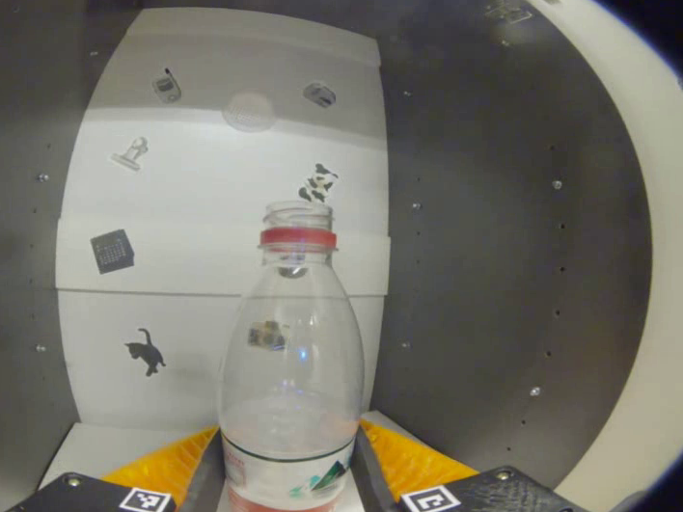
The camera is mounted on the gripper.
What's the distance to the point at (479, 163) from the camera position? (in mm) It's about 224 millimetres away.
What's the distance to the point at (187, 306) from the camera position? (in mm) It's about 239 millimetres away.
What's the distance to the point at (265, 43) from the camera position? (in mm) It's about 271 millimetres away.
